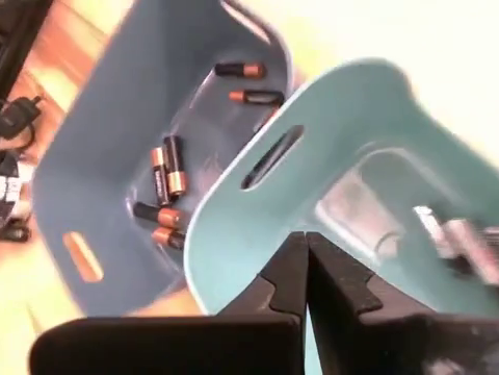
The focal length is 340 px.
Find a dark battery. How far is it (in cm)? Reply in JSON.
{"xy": [160, 176], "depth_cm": 28.2}
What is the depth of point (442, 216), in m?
0.193
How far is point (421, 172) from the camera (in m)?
0.200
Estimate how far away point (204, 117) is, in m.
0.279
